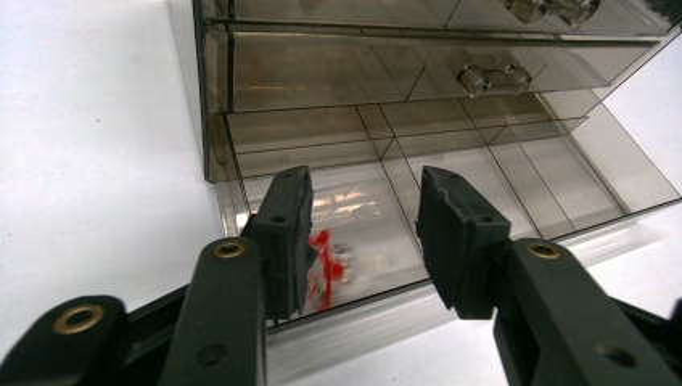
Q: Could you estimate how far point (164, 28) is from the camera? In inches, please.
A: 7.4 in
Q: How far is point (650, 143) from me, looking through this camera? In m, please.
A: 0.260 m
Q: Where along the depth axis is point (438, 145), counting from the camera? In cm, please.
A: 19.1 cm
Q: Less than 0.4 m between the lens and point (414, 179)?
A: yes
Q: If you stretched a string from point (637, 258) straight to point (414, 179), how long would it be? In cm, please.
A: 13.3 cm
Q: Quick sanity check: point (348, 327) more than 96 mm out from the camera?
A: yes
